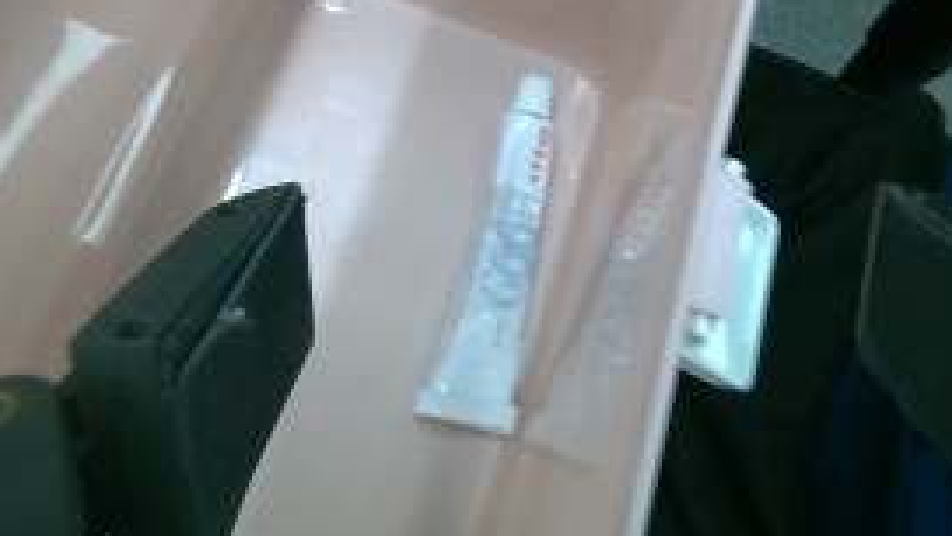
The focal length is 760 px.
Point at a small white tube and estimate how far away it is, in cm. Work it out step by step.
Position in the image: (505, 264)
Edge pixels: (462, 421), (552, 130)
Size in the image = √((552 - 462)² + (421 - 130)²) = 305 px
True size ≈ 10.9 cm
Depth = focal length · true size / size in the image = 760 · 10.9 / 305 = 27.2 cm
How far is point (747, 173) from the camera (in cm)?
37.8
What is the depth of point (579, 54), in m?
0.304
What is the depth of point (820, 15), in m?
1.180
